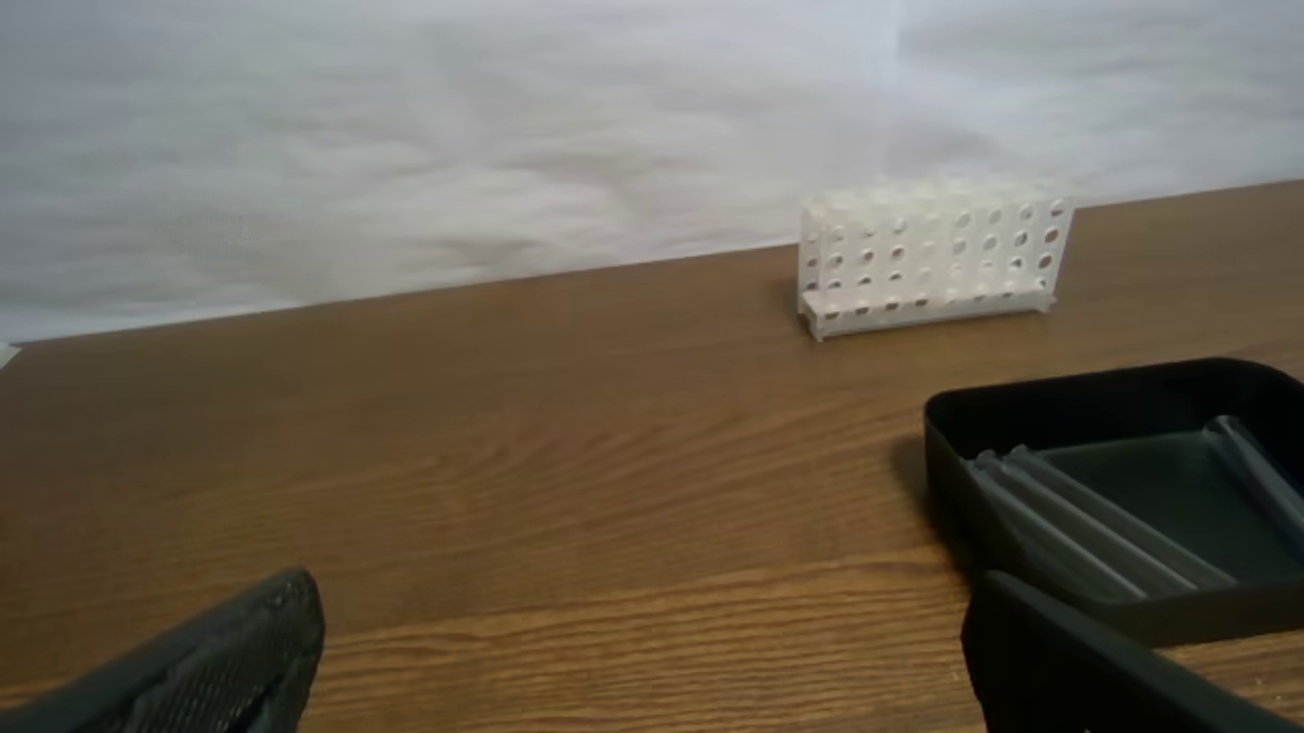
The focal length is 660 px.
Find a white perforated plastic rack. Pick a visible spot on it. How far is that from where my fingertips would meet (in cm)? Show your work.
Where the fingertips would meet: pixel (640, 611), depth ≈ 9.7 cm
White perforated plastic rack: pixel (921, 251), depth ≈ 45.1 cm
Ahead = object depth - fingertip depth = 45.1 - 9.7 = 35.4 cm
Right of the fingertips ≈ 19.3 cm
Down from the fingertips ≈ -11.6 cm
Straight-line distance = √(ahead² + right² + down²) = √(35.4² + 19.3² + (-11.6)²) = 42.0 cm
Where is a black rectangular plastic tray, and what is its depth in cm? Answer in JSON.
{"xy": [1062, 416], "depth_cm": 34.4}
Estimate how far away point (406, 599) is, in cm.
31.0
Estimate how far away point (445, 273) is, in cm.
62.6
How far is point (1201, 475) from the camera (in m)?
0.33
